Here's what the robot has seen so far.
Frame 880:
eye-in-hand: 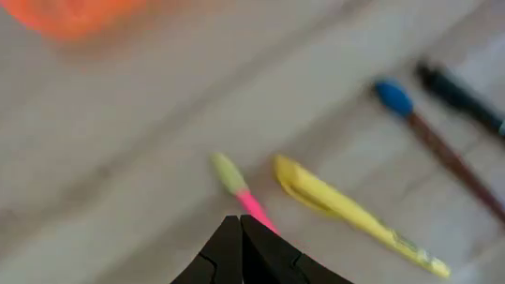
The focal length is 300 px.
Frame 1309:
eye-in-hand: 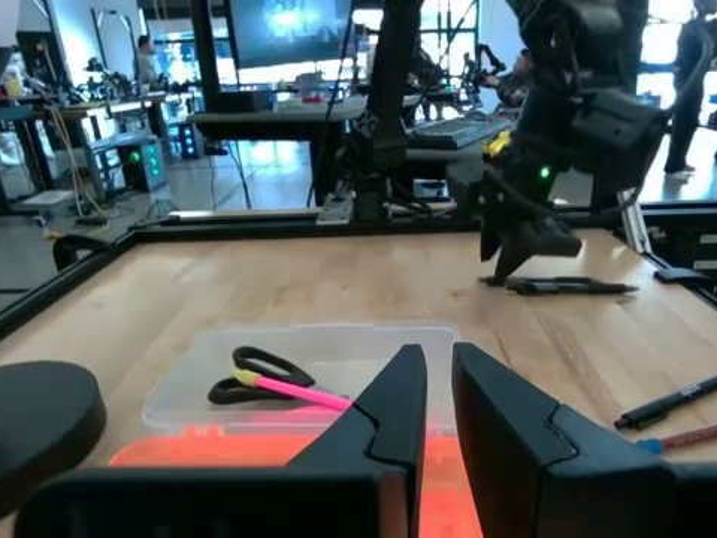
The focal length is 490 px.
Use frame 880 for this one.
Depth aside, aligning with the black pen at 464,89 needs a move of 6 inches right and 2 inches up.
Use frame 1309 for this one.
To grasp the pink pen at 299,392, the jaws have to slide left.
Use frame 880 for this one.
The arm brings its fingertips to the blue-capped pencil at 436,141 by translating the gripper 5 inches right, 0 inches up and 3 inches forward.
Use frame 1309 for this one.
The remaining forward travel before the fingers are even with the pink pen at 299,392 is 8 inches.
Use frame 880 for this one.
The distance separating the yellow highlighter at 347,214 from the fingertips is 4 inches.
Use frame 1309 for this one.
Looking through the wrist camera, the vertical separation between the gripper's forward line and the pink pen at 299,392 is 6 inches down.
